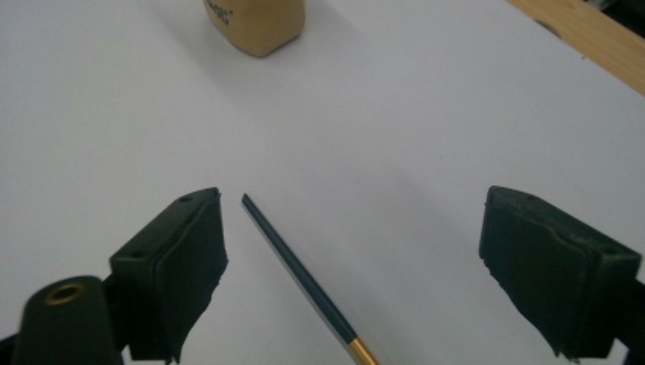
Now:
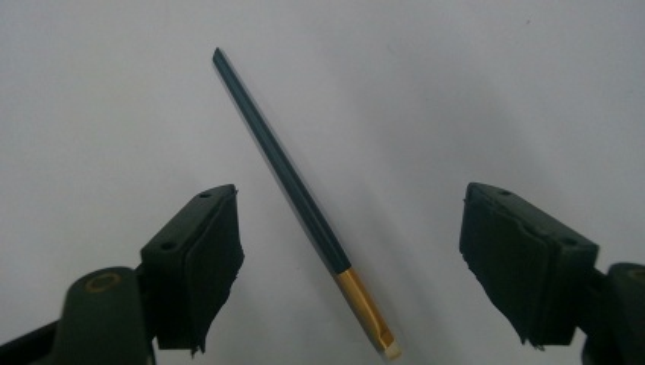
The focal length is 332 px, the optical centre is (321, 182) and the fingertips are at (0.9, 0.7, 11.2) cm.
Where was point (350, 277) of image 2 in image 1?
[359, 345]
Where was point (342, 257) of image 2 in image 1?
[349, 329]
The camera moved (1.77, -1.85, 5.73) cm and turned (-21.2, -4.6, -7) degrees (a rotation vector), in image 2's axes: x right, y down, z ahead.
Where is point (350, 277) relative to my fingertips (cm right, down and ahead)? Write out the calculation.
In image 1: (359, 345)
Lens distortion: small
With the camera's turn undone = (359, 345) rotated by (21.2, 4.6, 7) degrees = (370, 216)
Disparity in y = 216 − 277 = -61 px
Pixels from centre = 216 − 182 = 34 px
Depth = (focal length × move down − pixels from centre × move ahead) ÷ disparity = (332 × (-1.85) − 34 × 5.73) ÷ (-61) = (-614.2 − 194.82) ÷ (-61) = -809.02 ÷ (-61) = 13.3 cm
Right of the camera = (x − centre x) × depth ÷ focal length = (350 − 321) × 13.3 ÷ 332 = 1.2 cm
Down from the camera = (y − centre y) × depth ÷ focal length = (277 − 182) × 13.3 ÷ 332 = 3.8 cm
From the fingertips = (right, down, depth) − fingertips = (1.2, 3.8, 13.3) − (0.9, 0.7, 11.2) = (0.3, 3.1, 2.1) cm
Is that point where the fingertips would close? no
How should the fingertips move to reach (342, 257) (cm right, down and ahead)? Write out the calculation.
In image 1: (349, 329)
Lens distortion: small
With the camera's turn undone = (349, 329) rotated by (21.2, 4.6, 7) degrees = (363, 202)
Disparity in y = 202 − 257 = -55 px
Pixels from centre = 202 − 182 = 20 px
Depth = (focal length × move down − pixels from centre × move ahead) ÷ disparity = (332 × (-1.85) − 20 × 5.73) ÷ (-55) = (-614.2 − 114.6) ÷ (-55) = -728.8 ÷ (-55) = 13.3 cm
Right of the camera = (x − centre x) × depth ÷ focal length = (342 − 321) × 13.3 ÷ 332 = 0.8 cm
Down from the camera = (y − centre y) × depth ÷ focal length = (257 − 182) × 13.3 ÷ 332 = 3.0 cm
From the fingertips = (right, down, depth) − fingertips = (0.8, 3.0, 13.3) − (0.9, 0.7, 11.2) = (-0.1, 2.3, 2.1) cm
Is that point where the fingertips would close? no
